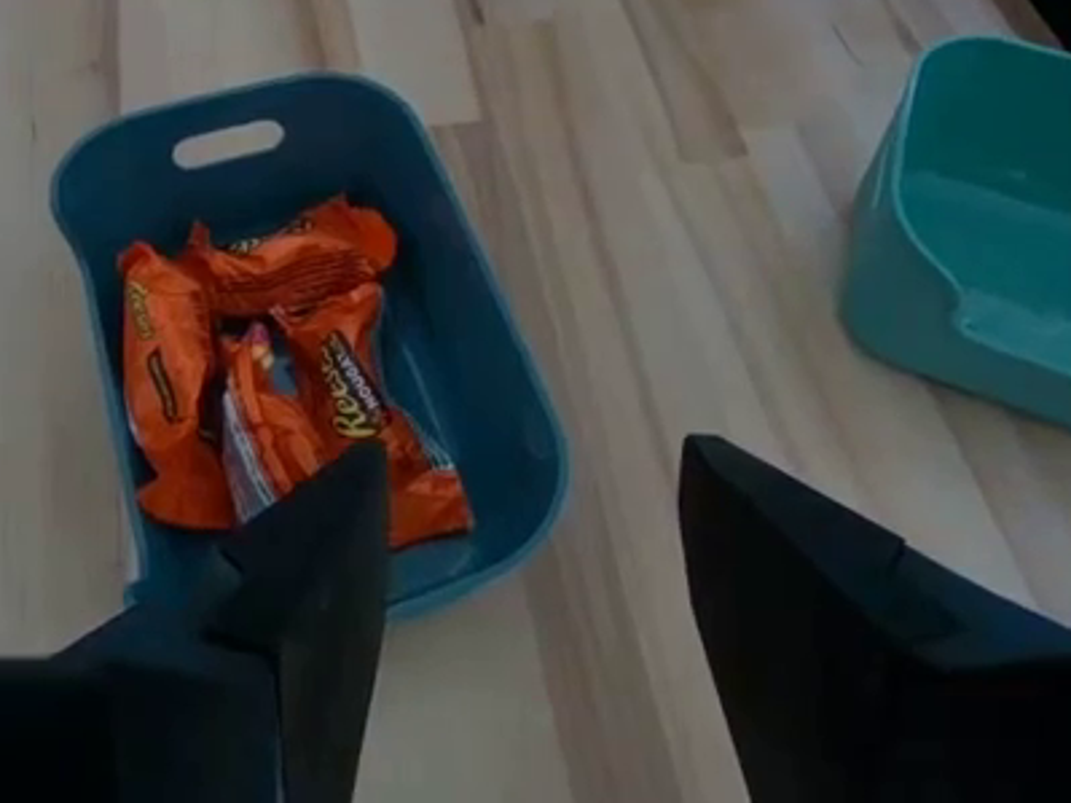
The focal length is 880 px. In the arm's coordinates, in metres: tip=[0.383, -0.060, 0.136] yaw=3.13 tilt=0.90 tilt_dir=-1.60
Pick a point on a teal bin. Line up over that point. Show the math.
Teal bin: pixel (1064, 277)
Where the gripper would land: (460, 675)
Gap right in the picture ≈ 0.214 m
Gap up in the picture ≈ 0.130 m
Picture right, in the arm's axes = (cos(yaw), sin(yaw)) = (cos(3.13), sin(3.13)) = (-1.000, 0.012)
Picture up, in the arm's axes = (-sin(yaw), cos(yaw)) = (-0.012, -1.000)
Move = gap right * picture right + gap up * picture up = 0.214 * (-1.000, 0.012) + 0.130 * (-0.012, -1.000) = (-0.216, -0.127) m
New position = tip + move = (0.383, -0.060) + (-0.216, -0.127) = (0.167, -0.187) m
Distance to move = sqrt((-0.216)^2 + (-0.127)^2) = 0.251 m
Lined up to begin with (within 0.02 m)? 0.251 >= 0.02, so no
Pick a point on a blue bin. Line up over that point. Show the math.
Blue bin: pixel (355, 149)
Where the gripper would land: (460, 675)
Gap right in the picture ≈ -0.032 m
Gap up in the picture ≈ 0.148 m
Picture right, in the arm's axes = (cos(yaw), sin(yaw)) = (cos(3.13), sin(3.13)) = (-1.000, 0.012)
Picture up, in the arm's axes = (-sin(yaw), cos(yaw)) = (-0.012, -1.000)
Move = gap right * picture right + gap up * picture up = -0.032 * (-1.000, 0.012) + 0.148 * (-0.012, -1.000) = (0.030, -0.148) m
New position = tip + move = (0.383, -0.060) + (0.030, -0.148) = (0.413, -0.208) m
Distance to move = sqrt(0.030^2 + (-0.148)^2) = 0.151 m
Lined up to begin with (within 0.02 m)? 0.151 >= 0.02, so no
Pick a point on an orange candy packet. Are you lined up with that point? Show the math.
Orange candy packet: pixel (331, 331)
Where the gripper would land: (460, 675)
Gap right in the picture ≈ -0.037 m
Gap up in the picture ≈ 0.090 m
Picture right, in the arm's axes = (cos(yaw), sin(yaw)) = (cos(3.13), sin(3.13)) = (-1.000, 0.012)
Picture up, in the arm's axes = (-sin(yaw), cos(yaw)) = (-0.012, -1.000)
Move = gap right * picture right + gap up * picture up = -0.037 * (-1.000, 0.012) + 0.090 * (-0.012, -1.000) = (0.036, -0.090) m
New position = tip + move = (0.383, -0.060) + (0.036, -0.090) = (0.419, -0.150) m
Distance to move = sqrt(0.036^2 + (-0.090)^2) = 0.097 m
Lined up (within 0.02 m)? 0.097 >= 0.02, so no
